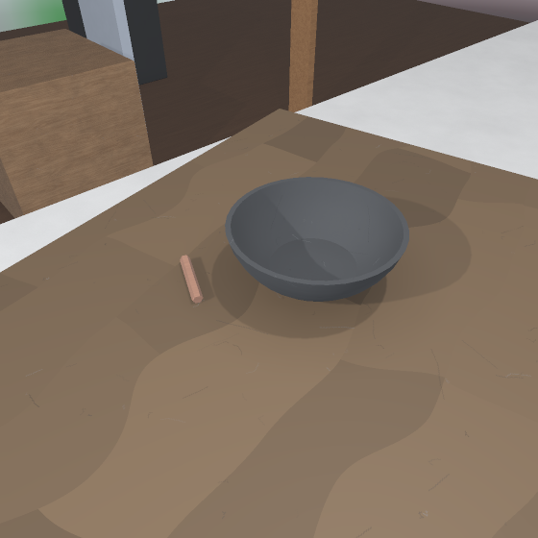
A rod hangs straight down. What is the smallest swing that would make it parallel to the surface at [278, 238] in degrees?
54
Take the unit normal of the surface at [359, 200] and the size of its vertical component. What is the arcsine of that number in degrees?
20
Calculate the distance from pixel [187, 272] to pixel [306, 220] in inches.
3.2
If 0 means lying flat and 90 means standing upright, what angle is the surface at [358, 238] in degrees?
45
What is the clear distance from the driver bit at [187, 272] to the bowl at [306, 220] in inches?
1.1
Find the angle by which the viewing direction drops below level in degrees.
41
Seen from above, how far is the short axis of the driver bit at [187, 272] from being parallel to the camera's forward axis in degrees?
71
